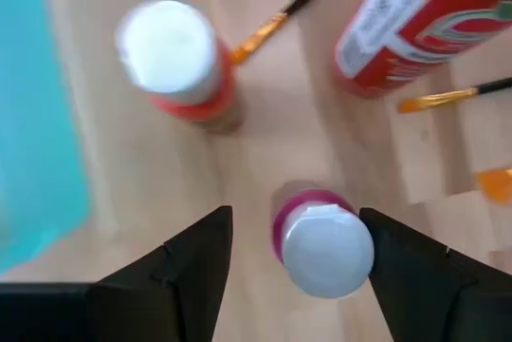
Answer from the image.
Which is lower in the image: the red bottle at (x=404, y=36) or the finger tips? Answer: The finger tips.
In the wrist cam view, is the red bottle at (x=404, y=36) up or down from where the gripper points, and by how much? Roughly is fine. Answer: Up 6 cm.
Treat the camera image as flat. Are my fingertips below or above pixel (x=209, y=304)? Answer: Above.
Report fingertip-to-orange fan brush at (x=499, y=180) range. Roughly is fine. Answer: 16 cm.
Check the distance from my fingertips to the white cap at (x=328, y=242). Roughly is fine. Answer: 2 cm.
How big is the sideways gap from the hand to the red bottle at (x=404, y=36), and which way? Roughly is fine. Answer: Right 4 cm.
